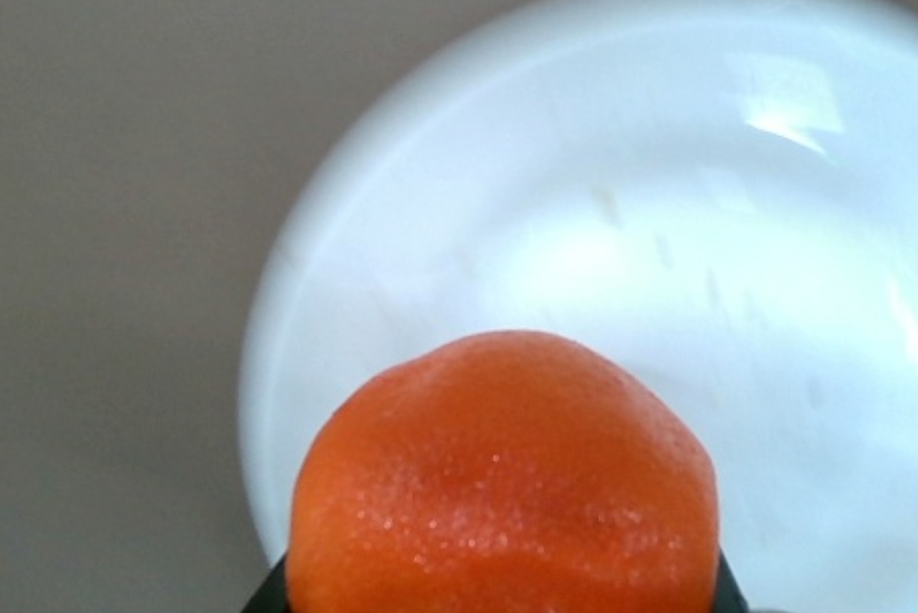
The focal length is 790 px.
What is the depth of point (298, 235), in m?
0.218
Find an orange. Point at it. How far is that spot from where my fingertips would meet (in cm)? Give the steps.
Where the fingertips would meet: pixel (507, 560), depth ≈ 16.4 cm
Orange: pixel (502, 563), depth ≈ 11.0 cm
Forward = object depth - fingertip depth = 11.0 - 16.4 = -5.4 cm
Right of the fingertips ≈ 0.3 cm
Down from the fingertips ≈ -2.0 cm
Distance = sqrt(forward^2 + right^2 + down^2) = sqrt((-5.4)^2 + 0.3^2 + (-2.0)^2) = 5.8 cm
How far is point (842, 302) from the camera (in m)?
0.224
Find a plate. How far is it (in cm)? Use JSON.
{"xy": [749, 183], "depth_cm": 21.6}
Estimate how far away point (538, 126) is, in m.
0.212
